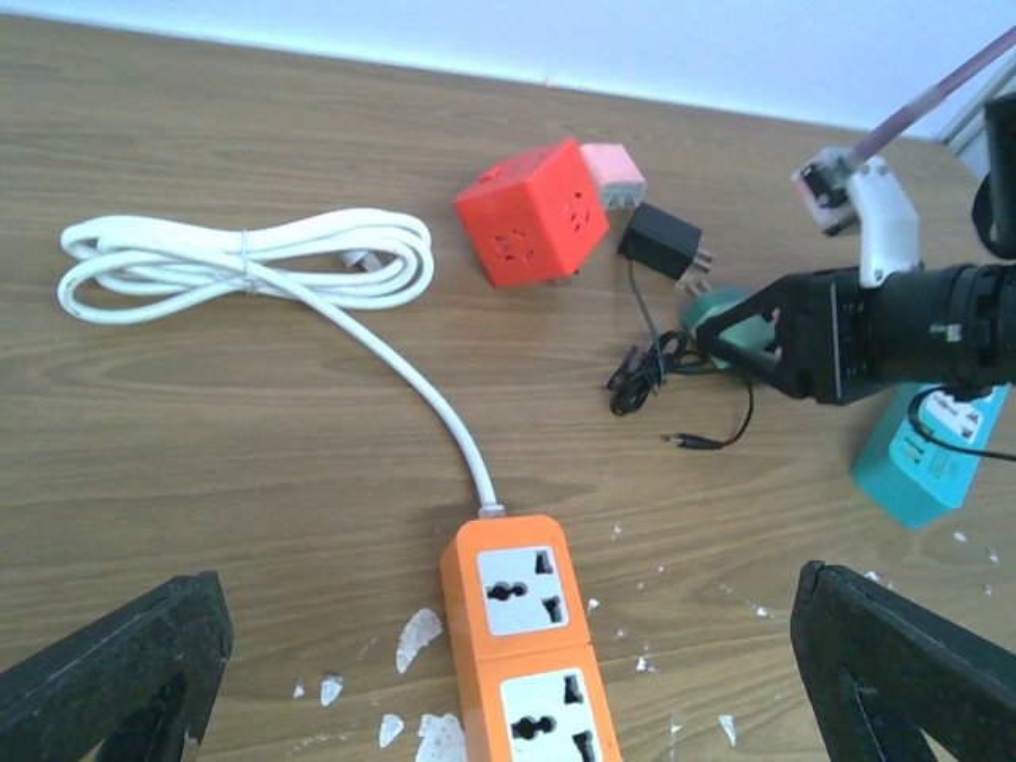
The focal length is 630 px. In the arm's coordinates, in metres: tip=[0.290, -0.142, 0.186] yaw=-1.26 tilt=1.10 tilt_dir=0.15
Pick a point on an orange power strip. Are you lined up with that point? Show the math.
Orange power strip: pixel (531, 686)
Where the gripper would land if lowered vertically: (375, 748)
Error right in the image ≈ 0.052 m
Error up in the image ≈ 0.018 m
Image right, in the arm's axes = (cos(yaw), sin(yaw)) = (cos(-1.26), sin(-1.26)) = (0.306, -0.952)
Image up, in the arm's axes = (-sin(yaw), cos(yaw)) = (0.952, 0.306)
Move = error right × image right + error up × image up = 0.052 × (0.306, -0.952) + 0.018 × (0.952, 0.306) = (0.033, -0.044) m
New position = tip + move = (0.290, -0.142) + (0.033, -0.044) = (0.323, -0.186) m
Distance to move = √(0.033² + (-0.044)²) = 0.055 m
Lined up (within 0.02 m)? 0.055 ≥ 0.02, so no
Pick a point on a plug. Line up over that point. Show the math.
Plug: pixel (661, 242)
Where the gripper would land if lowered vertically: (375, 748)
Error right in the image ≈ 0.153 m
Error up in the image ≈ 0.295 m
Image right, in the arm's axes = (cos(yaw), sin(yaw)) = (cos(-1.26), sin(-1.26)) = (0.306, -0.952)
Image up, in the arm's axes = (-sin(yaw), cos(yaw)) = (0.952, 0.306)
Move = error right × image right + error up × image up = 0.153 × (0.306, -0.952) + 0.295 × (0.952, 0.306) = (0.328, -0.055) m
New position = tip + move = (0.290, -0.142) + (0.328, -0.055) = (0.618, -0.197) m
Distance to move = √(0.328² + (-0.055)²) = 0.333 m
Already lined up (within 0.02 m)? 0.333 ≥ 0.02, so no
